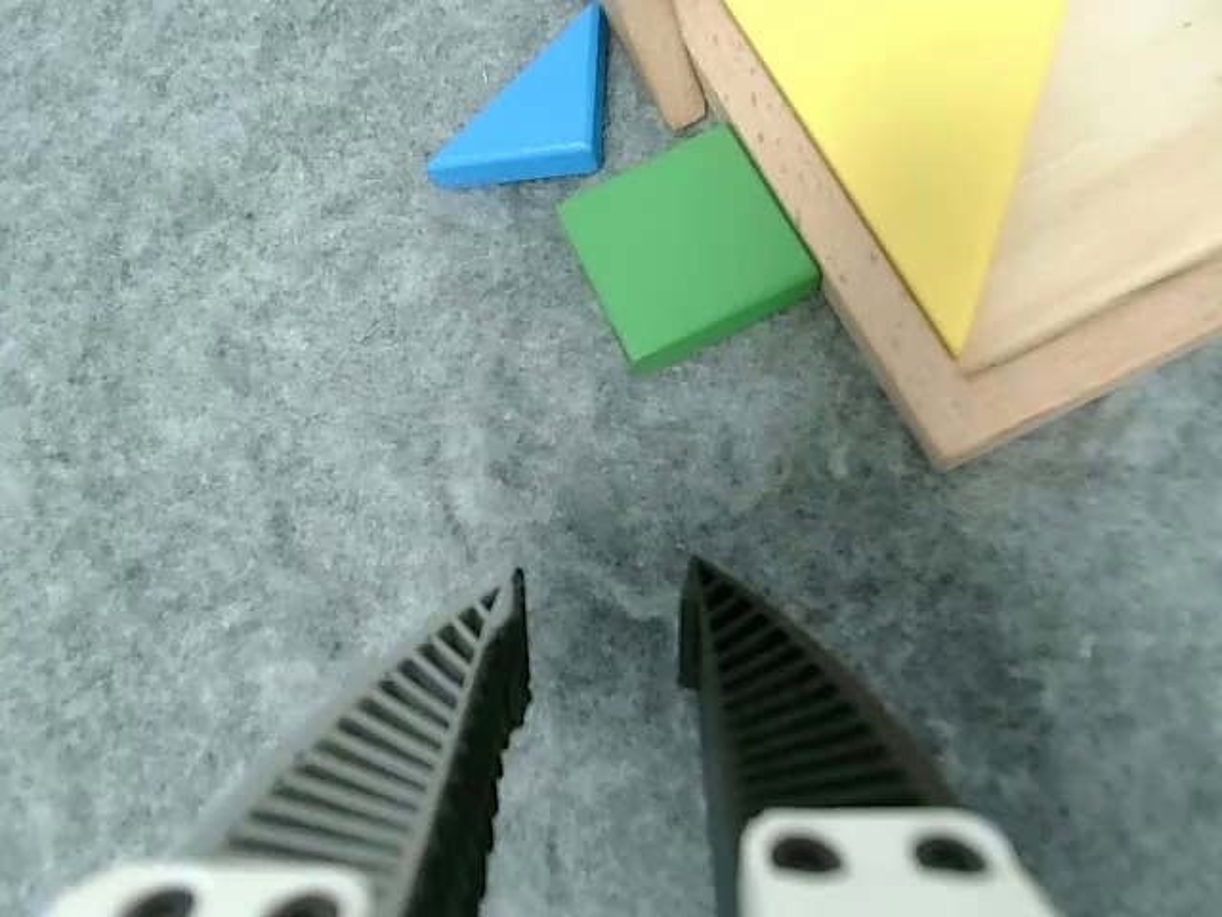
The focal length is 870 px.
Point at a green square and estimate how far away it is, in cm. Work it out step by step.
Location: (688, 247)
Opposite edges: (595, 293), (778, 201)
Span in pixels = sqrt((778 - 595)^2 + (293 - 201)^2) = 205 px
Real span ≈ 3.4 cm
Distance from the camera = focal length * real span / span in pixels = 870 * 3.4 / 205 = 14.4 cm
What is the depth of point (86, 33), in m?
0.205
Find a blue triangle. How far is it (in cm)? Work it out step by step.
Location: (531, 125)
Opposite edges: (506, 84), (593, 172)
Span in pixels = sqrt((593 - 506)^2 + (172 - 84)^2) = 124 px
Real span ≈ 2.5 cm
Distance from the camera = focal length * real span / span in pixels = 870 * 2.5 / 124 = 17.5 cm
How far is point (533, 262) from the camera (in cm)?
16.4
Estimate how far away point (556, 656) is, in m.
0.146
